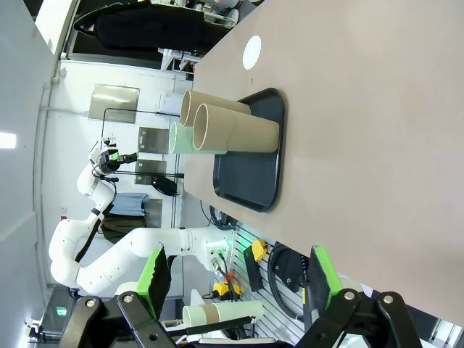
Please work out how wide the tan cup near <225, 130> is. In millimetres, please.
About 72 mm.
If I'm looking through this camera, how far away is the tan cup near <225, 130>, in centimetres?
Somewhere near 44.8 cm.
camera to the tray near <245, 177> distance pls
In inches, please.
About 25.2 in from the camera.
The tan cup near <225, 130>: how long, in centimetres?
Estimated 16.7 cm.
